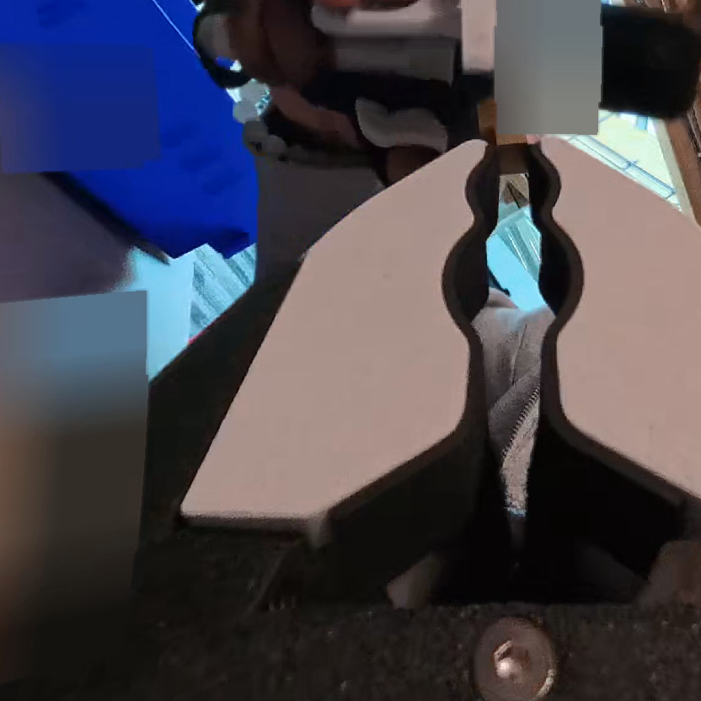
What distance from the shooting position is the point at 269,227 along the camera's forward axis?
0.937 feet

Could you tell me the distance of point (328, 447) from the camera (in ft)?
0.251

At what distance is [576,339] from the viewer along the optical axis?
80mm

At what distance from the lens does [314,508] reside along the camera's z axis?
0.072 meters

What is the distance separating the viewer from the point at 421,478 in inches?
2.87

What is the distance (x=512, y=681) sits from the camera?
0.194 ft

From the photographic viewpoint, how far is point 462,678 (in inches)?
2.18

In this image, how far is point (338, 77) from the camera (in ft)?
0.740
